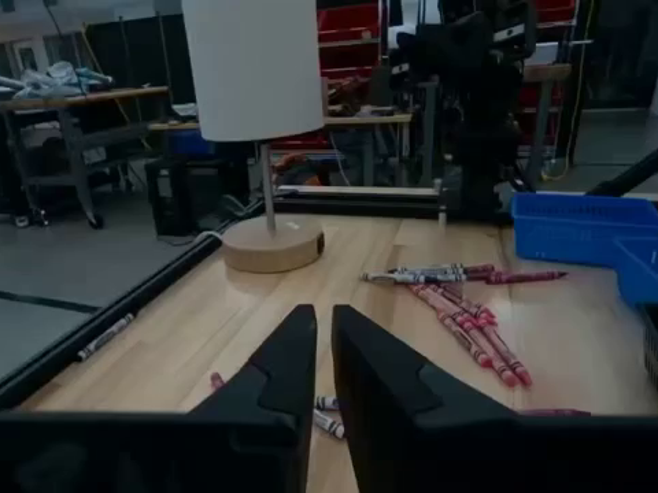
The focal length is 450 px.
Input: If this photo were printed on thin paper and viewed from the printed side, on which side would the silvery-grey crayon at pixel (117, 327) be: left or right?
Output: left
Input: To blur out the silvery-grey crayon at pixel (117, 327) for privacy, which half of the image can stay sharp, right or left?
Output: right
